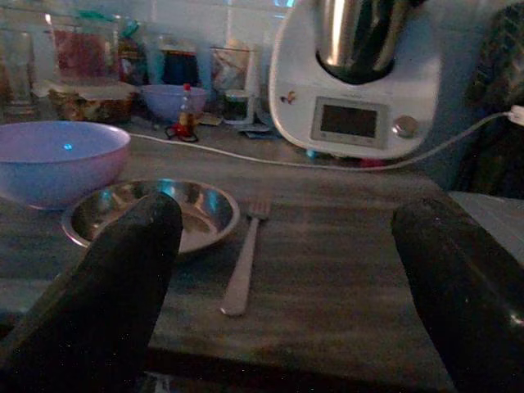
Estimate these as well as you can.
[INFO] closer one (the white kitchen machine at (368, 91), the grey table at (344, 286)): grey table
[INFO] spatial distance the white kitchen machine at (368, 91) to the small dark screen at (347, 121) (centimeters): 6.9
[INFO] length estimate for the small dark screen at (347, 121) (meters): 0.087
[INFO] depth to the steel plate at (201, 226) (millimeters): 297
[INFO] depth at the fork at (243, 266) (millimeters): 255
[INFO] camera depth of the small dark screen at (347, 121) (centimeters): 54.5
